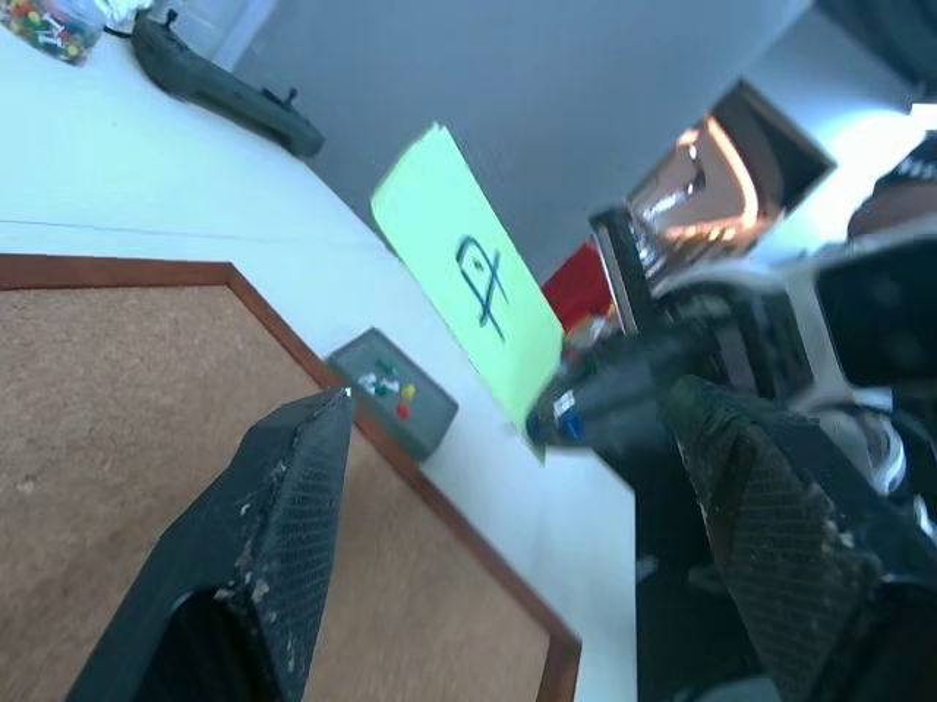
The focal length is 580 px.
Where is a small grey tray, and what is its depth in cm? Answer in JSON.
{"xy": [393, 398], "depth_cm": 37.1}
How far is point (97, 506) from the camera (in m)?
0.17
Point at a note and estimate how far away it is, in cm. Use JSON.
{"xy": [469, 285], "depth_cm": 14.5}
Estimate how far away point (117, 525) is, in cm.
17.3
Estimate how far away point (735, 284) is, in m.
0.18
